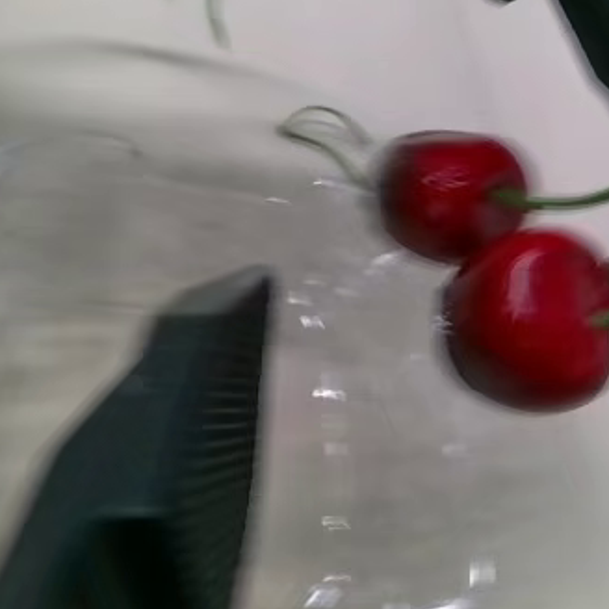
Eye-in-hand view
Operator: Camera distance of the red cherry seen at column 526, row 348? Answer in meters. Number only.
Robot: 0.100
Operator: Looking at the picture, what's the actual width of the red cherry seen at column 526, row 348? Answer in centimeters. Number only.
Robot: 2.0
